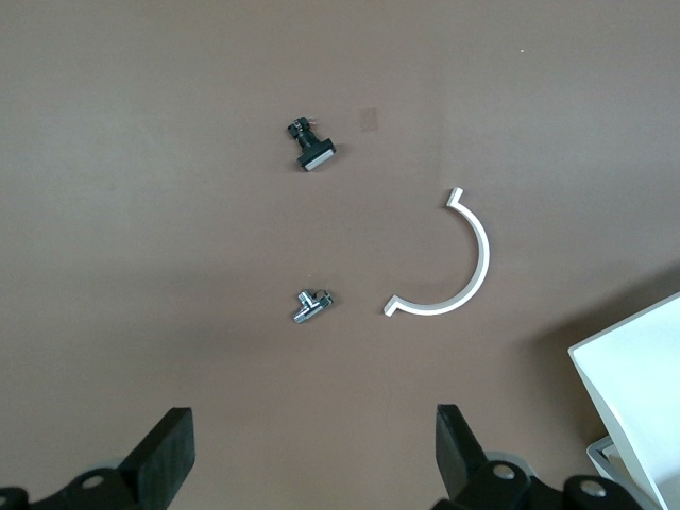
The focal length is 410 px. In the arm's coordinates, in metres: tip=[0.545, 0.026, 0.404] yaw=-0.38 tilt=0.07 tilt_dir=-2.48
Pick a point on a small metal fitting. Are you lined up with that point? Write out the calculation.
Small metal fitting: at (315, 303)
Going straight down, the gripper lands at: (346, 260)
Error right in the image ≈ -0.044 m
Error up in the image ≈ -0.055 m
Image right, in the arm's axes = (cos(yaw), sin(yaw)) = (cos(-0.38), sin(-0.38)) = (0.929, -0.371)
Image up, in the arm's axes = (-sin(yaw), cos(yaw)) = (0.371, 0.929)
Move = error right * image right + error up * image up = -0.044 * (0.929, -0.371) + (-0.055) * (0.371, 0.929) = (-0.061, -0.035) m
Goal = tip + move = (0.545, 0.026) + (-0.061, -0.035) = (0.484, -0.009) m
Distance to move = sqrt((-0.061)^2 + (-0.035)^2) = 0.070 m
Lined up (within 0.02 m)? 0.070 >= 0.02, so no
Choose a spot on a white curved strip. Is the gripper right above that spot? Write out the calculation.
White curved strip: at (461, 298)
Going straight down, the gripper lands at: (346, 260)
Error right in the image ≈ 0.154 m
Error up in the image ≈ -0.052 m
Image right, in the arm's axes = (cos(yaw), sin(yaw)) = (cos(-0.38), sin(-0.38)) = (0.929, -0.371)
Image up, in the arm's axes = (-sin(yaw), cos(yaw)) = (0.371, 0.929)
Move = error right * image right + error up * image up = 0.154 * (0.929, -0.371) + (-0.052) * (0.371, 0.929) = (0.124, -0.105) m
Goal = tip + move = (0.545, 0.026) + (0.124, -0.105) = (0.669, -0.079) m
Distance to move = sqrt(0.124^2 + (-0.105)^2) = 0.162 m
Lined up (within 0.02 m)? 0.162 >= 0.02, so no
